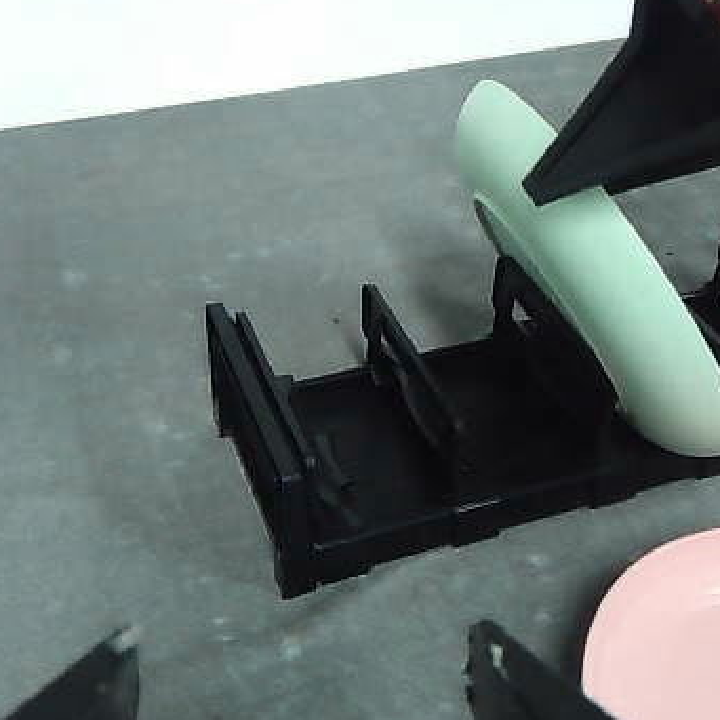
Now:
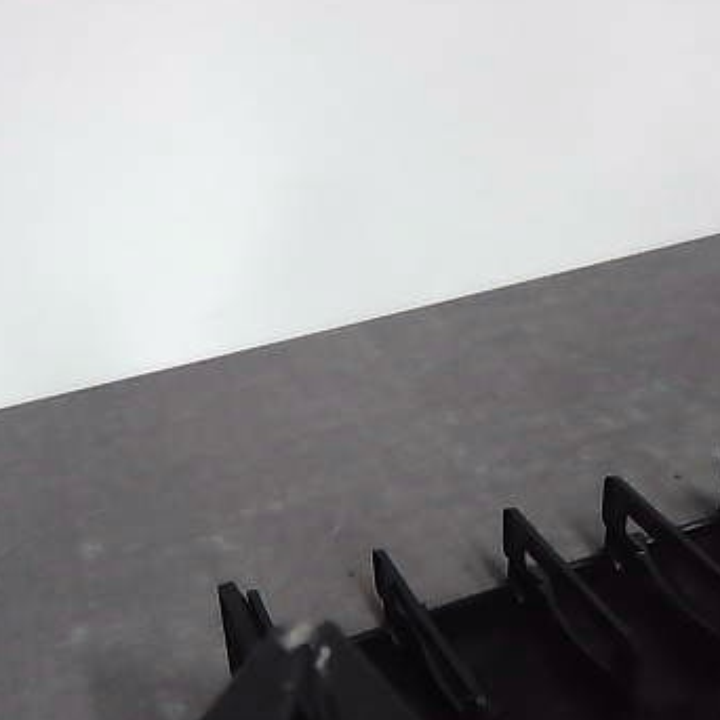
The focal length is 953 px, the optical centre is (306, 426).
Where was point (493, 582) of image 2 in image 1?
[477, 335]
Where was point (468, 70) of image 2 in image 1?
out of view
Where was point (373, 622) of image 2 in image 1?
[354, 362]
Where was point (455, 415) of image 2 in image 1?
[453, 179]
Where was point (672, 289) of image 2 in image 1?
hidden
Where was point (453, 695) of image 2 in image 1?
[429, 429]
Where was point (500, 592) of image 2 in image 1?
[483, 344]
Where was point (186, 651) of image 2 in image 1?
[168, 378]
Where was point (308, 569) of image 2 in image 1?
[293, 313]
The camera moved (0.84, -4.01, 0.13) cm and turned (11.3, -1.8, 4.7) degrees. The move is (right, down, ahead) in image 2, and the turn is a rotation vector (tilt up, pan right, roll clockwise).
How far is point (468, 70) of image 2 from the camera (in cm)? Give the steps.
In image 1: out of view, so can't triangulate
Depth ~ 73.5 cm
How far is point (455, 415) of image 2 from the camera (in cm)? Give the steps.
In image 1: (453, 179)
Lens distortion: small
Without the rotation = (453, 179) rotated by (-11.3, 1.8, -4.7) degrees = (466, 359)
Shift in y = 359 - 415 = -56 px
Pixels from centre = 359 - 426 = -67 px
Depth = (focal length * move down - pixels from centre * move ahead) / shift = (953 * (-4.01) - (-67) * 0.13) / (-56) = (-3821.53 - (-8.71)) / (-56) = -3812.82 / (-56) = 68.1 cm
